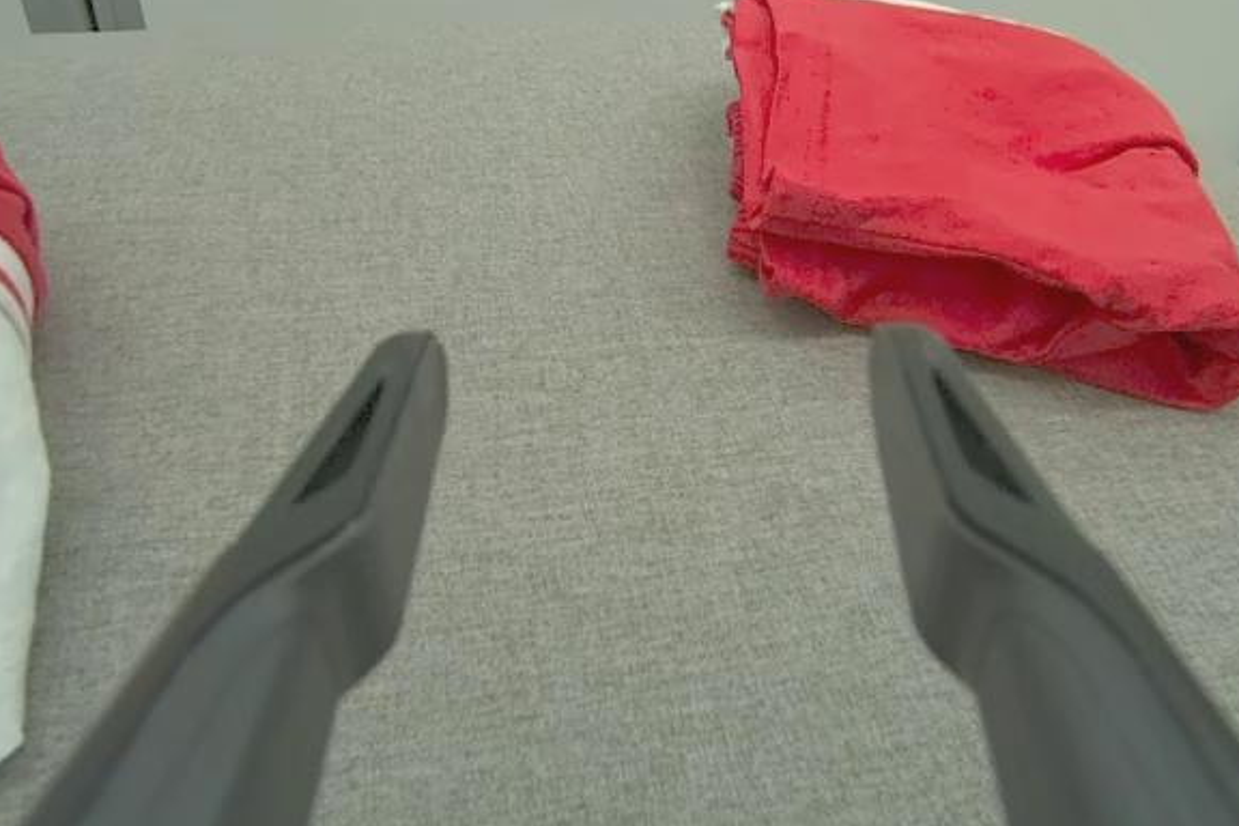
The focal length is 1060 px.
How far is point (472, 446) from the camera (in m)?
0.247
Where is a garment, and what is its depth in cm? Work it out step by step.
Location: (966, 175)
Endpoints: (728, 114), (1235, 258)
Apparent size = √((1235 − 728)² + (258 − 114)²) = 527 px
Actual size ≈ 13.9 cm
Distance from the camera = focal length × actual size ÷ apparent size = 1060 × 13.9 ÷ 527 = 28.0 cm
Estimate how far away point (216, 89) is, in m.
0.391
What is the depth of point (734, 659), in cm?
21.1
